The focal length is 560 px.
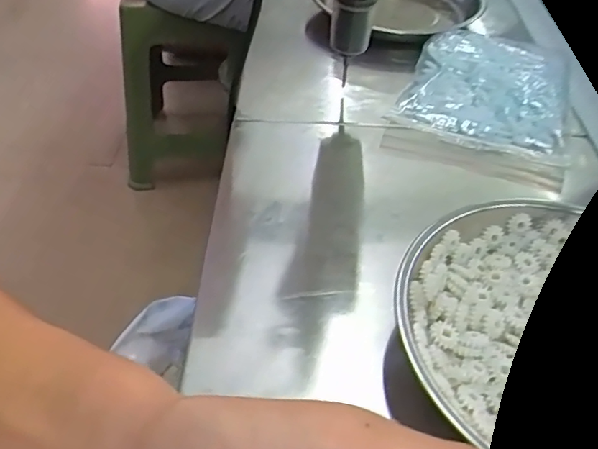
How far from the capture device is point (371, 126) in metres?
0.480

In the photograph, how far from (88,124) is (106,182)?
167 millimetres

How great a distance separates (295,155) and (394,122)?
9.2 centimetres

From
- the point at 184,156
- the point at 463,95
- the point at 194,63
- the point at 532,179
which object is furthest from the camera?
the point at 194,63

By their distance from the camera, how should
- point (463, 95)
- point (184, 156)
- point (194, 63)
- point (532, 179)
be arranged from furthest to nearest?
point (194, 63) > point (184, 156) > point (463, 95) > point (532, 179)

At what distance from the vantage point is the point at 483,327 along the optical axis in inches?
12.18

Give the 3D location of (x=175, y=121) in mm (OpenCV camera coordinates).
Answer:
(-366, -306, 1669)

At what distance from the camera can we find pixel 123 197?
1492 mm

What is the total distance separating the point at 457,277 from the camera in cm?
33.5

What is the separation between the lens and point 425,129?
46.1cm

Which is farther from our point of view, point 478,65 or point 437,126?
point 478,65

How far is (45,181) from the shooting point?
156.2 cm

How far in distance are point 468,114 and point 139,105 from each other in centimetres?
110.0

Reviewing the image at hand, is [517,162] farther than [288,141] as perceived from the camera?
No

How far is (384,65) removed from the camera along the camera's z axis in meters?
0.573

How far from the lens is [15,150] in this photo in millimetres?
1597

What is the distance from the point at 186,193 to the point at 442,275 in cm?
117.6

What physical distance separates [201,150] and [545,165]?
1.019 meters

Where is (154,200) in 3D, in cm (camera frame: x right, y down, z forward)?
(-37.8, -6.3, 147.7)

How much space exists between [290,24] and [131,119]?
34.98 inches

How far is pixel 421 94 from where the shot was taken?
1.579ft

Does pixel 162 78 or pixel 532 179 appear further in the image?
pixel 162 78

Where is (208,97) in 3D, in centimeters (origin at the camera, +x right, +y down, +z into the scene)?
(-25.2, -35.4, 157.2)
